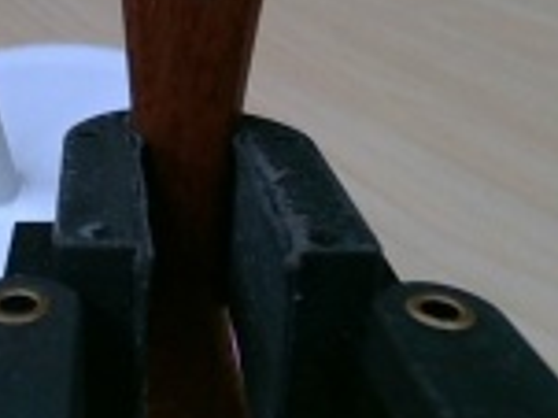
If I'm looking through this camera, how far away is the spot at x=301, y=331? about 7.6 cm
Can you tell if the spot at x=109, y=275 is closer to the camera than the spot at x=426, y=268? yes
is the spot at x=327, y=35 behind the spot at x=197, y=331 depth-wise yes
